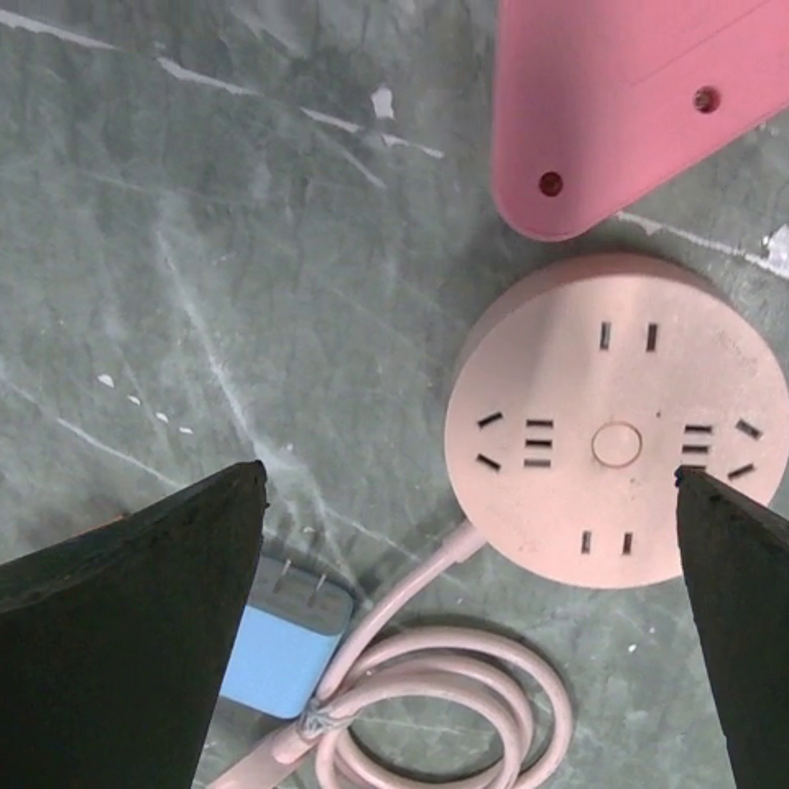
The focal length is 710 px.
Query: After mirroring the image horizontally, which of the two has the larger x coordinate, the round pink socket puck or the light blue adapter?
A) the light blue adapter
B) the round pink socket puck
Result: A
Query: Suppose a straight sweep across the picture passes the light blue adapter and then the round pink socket puck. Does it end on the left or right side?
A) left
B) right
Result: B
